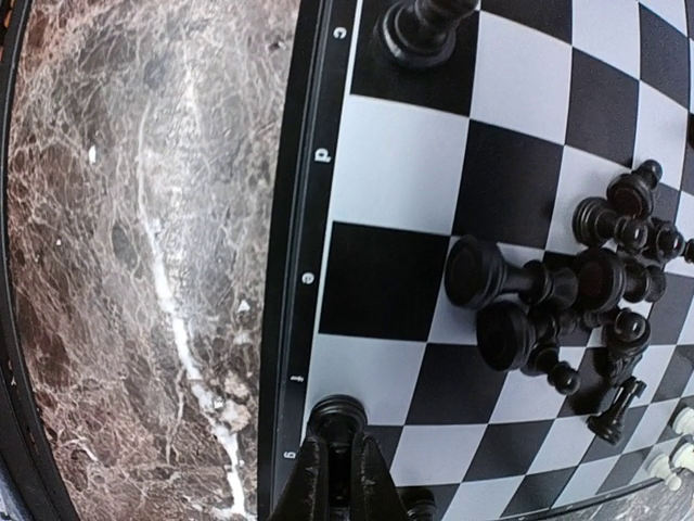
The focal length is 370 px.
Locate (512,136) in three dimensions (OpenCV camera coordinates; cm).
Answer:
(4.7, -3.4, 8.9)

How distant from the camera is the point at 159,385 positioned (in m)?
0.12

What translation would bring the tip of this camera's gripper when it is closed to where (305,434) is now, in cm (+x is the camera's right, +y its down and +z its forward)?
(-1.1, 0.3, 1.7)

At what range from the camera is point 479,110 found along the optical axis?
3.42 inches

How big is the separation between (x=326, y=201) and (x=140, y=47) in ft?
0.25

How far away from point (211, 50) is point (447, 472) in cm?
16.4

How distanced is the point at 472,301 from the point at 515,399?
0.187 ft

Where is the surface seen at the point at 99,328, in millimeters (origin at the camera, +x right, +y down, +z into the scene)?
(-86, 24, 114)

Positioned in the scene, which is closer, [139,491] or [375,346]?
[375,346]

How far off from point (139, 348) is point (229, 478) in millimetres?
69

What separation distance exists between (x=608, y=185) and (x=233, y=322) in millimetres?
128

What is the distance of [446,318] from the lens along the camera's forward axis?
0.334ft

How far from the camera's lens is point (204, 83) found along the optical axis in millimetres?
96

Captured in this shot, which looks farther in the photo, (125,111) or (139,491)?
(139,491)

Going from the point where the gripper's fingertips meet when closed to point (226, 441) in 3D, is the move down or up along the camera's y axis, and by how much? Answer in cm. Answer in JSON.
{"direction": "down", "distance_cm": 1.8}

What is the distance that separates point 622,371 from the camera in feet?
0.34

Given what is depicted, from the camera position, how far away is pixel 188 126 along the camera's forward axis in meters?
0.10

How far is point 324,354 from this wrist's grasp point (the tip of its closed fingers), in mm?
28

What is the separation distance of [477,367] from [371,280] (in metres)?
0.05

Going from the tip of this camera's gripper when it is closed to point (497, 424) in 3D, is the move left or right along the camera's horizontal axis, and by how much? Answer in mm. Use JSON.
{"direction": "right", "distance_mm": 57}

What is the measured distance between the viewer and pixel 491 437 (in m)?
0.12

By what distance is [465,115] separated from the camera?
3.42 inches

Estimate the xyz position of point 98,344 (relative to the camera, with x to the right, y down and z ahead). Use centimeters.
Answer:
(-8.8, 3.1, 11.6)

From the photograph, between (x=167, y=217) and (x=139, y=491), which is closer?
(x=167, y=217)

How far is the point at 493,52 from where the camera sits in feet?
0.27
